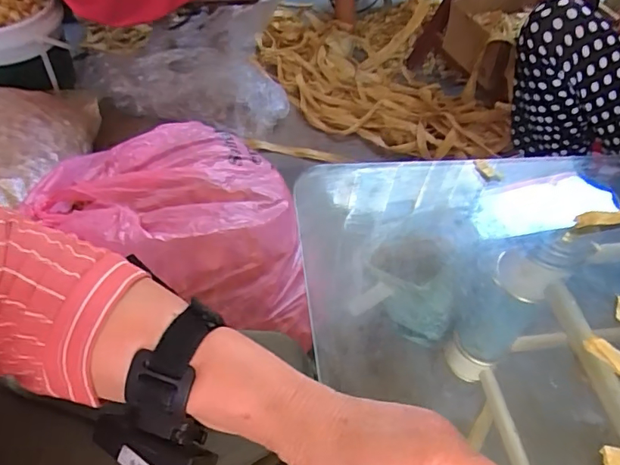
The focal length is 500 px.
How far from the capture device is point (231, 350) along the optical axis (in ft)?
0.86

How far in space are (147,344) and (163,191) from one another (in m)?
0.54

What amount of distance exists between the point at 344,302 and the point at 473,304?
0.20m

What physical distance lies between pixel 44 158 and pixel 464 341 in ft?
2.40

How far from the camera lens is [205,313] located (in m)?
0.28

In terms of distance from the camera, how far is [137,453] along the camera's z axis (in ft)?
0.91

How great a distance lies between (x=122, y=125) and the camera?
114.3 centimetres

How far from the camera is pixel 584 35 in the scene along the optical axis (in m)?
0.82

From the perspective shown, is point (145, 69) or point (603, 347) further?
point (145, 69)

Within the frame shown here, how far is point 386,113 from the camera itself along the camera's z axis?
1268mm

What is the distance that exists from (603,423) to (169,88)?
1064mm

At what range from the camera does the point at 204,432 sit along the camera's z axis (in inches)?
11.68

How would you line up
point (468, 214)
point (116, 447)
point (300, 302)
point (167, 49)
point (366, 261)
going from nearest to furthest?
point (116, 447), point (468, 214), point (366, 261), point (300, 302), point (167, 49)

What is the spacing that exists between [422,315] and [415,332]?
0.231 feet

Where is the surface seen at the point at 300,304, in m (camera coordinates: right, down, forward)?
(-0.017, 0.120, 0.828)

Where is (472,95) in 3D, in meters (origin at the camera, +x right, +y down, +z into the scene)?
(0.408, -0.342, 1.269)

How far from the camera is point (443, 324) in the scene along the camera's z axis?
815mm

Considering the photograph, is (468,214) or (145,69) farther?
(145,69)

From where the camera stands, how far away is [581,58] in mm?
832

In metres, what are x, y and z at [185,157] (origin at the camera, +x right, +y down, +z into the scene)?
(-0.205, -0.122, 0.819)

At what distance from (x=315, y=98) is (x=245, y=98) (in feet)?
0.68

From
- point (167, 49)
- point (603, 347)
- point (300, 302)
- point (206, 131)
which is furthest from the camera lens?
point (167, 49)
